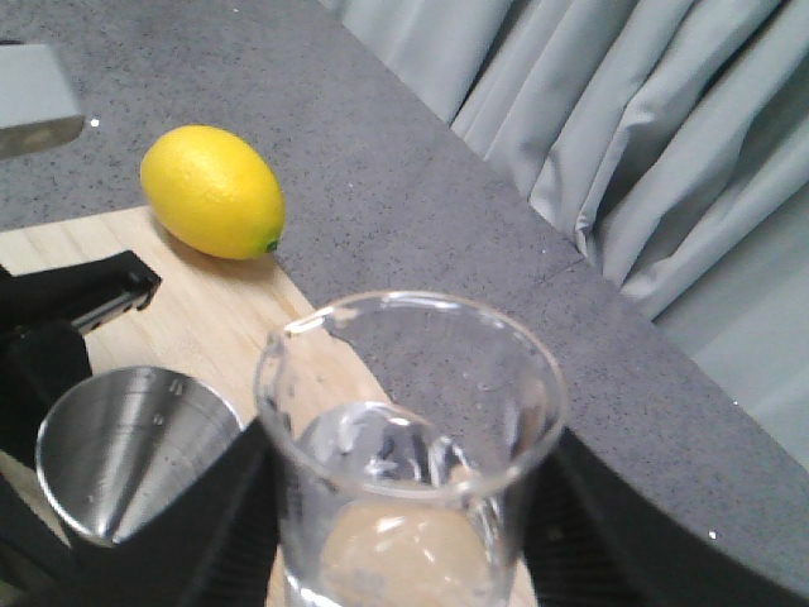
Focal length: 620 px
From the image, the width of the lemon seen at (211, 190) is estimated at eight centimetres.
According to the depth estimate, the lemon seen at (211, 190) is thirty-two centimetres from the camera.
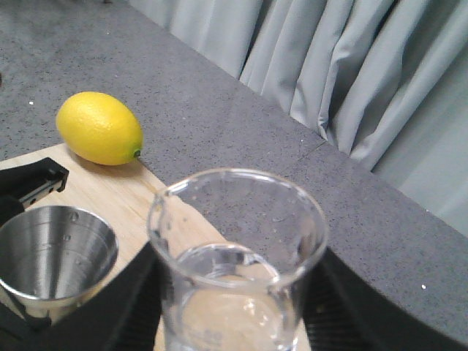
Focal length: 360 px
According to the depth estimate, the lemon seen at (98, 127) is thirty-two centimetres from the camera.
